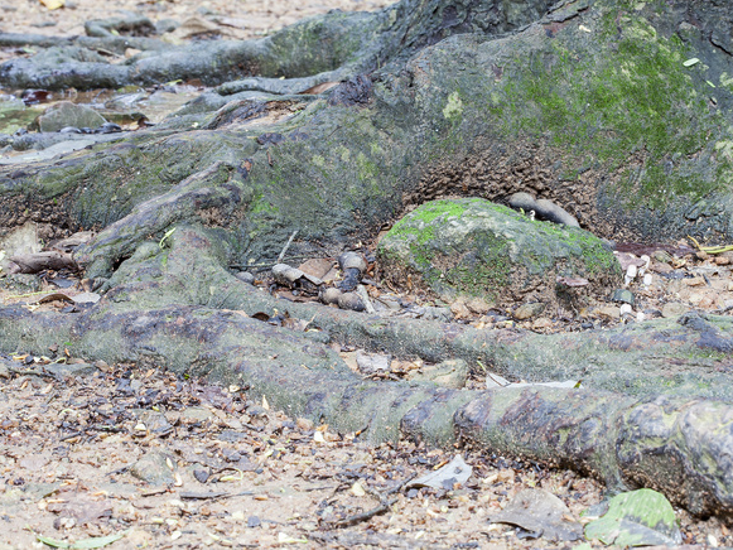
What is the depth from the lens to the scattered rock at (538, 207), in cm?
318.9
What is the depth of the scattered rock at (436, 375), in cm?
253.7
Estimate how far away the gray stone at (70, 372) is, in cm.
257.8
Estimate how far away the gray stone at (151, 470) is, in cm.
217.6
